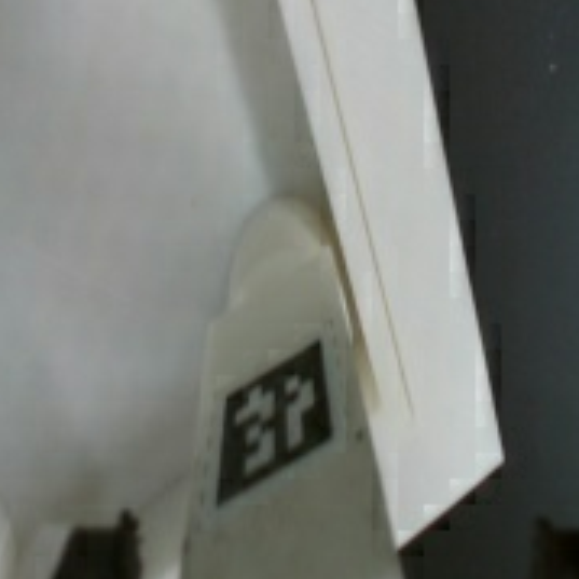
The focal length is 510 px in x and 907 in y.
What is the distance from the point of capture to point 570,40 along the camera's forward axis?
149 mm

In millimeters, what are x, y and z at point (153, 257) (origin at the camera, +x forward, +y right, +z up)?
(154, -41, 5)

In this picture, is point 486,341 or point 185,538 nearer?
point 185,538

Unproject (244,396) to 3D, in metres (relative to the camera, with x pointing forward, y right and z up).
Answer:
(0.102, -0.009, -0.012)

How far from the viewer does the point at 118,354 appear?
0.525 ft

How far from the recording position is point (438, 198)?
0.414ft

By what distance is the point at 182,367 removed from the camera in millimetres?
162

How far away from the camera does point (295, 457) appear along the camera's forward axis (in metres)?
0.085

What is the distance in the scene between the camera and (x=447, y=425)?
14.1 cm

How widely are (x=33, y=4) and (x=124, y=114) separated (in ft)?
0.088

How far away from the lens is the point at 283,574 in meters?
0.072

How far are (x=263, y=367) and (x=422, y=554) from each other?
10.7 centimetres

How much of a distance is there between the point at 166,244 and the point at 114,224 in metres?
0.015

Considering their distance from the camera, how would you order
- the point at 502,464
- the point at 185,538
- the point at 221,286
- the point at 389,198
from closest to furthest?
the point at 185,538
the point at 389,198
the point at 221,286
the point at 502,464

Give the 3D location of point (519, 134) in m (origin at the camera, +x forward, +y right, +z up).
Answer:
(0.154, 0.070, 0.026)

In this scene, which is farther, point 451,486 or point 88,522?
point 88,522

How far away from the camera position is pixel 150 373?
0.162 m

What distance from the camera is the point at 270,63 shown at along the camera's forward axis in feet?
0.473

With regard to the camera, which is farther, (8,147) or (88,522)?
(88,522)

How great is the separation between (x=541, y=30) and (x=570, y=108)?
0.017 metres

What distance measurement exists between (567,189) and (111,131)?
5.43 inches

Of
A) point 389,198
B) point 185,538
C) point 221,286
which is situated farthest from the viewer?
point 221,286
